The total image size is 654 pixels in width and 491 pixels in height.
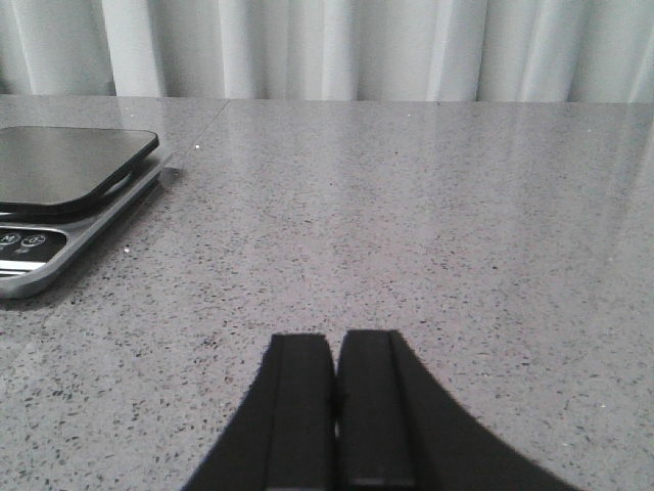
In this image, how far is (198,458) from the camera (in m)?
0.18

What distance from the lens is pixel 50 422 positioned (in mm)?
197

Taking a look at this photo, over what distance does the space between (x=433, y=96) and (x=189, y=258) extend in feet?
1.56

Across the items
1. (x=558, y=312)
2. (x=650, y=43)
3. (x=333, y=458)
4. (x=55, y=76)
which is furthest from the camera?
(x=55, y=76)

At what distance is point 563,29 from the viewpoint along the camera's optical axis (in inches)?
24.84

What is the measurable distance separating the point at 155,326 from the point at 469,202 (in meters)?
0.25

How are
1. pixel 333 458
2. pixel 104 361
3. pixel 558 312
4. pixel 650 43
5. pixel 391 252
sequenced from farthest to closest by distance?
1. pixel 650 43
2. pixel 391 252
3. pixel 558 312
4. pixel 104 361
5. pixel 333 458

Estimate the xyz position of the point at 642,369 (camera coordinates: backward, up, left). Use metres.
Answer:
(-0.225, -0.060, -0.141)

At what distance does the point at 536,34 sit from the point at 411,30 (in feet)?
0.51

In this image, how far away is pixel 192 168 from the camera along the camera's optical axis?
441 millimetres

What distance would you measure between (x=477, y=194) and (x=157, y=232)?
0.790 ft

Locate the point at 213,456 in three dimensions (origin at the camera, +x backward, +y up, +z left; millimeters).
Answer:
(-70, -31, 15)

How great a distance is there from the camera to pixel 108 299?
26.9 cm

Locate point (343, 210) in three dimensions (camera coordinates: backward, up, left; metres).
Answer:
(-0.370, 0.017, -0.015)

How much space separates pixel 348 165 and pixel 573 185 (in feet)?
0.61

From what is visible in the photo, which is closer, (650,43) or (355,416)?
(355,416)

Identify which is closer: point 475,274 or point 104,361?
point 104,361

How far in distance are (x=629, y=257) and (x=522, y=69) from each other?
0.43m

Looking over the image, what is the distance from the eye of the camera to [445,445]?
6.9cm

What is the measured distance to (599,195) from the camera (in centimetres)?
39.6

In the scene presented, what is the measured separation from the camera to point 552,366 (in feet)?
0.74

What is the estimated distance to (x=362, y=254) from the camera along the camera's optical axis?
1.026 feet

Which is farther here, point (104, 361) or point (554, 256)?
point (554, 256)
